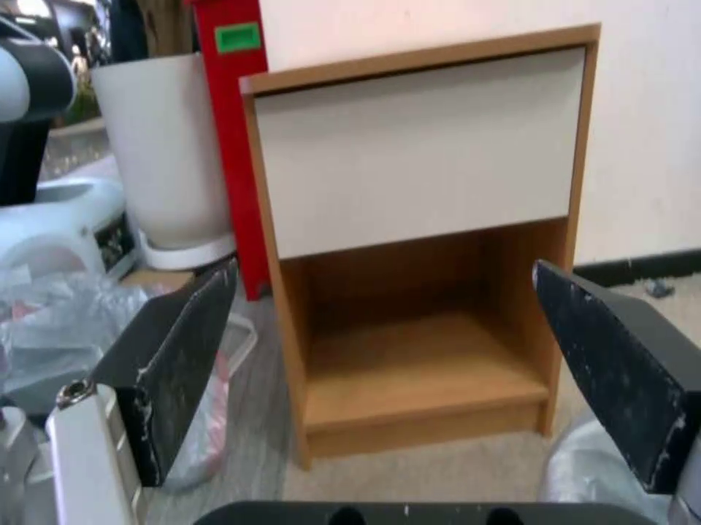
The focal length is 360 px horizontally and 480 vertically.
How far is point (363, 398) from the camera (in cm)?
56.8
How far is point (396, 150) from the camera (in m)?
0.410
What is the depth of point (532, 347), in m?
0.573
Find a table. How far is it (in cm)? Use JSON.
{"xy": [420, 146], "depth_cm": 40.8}
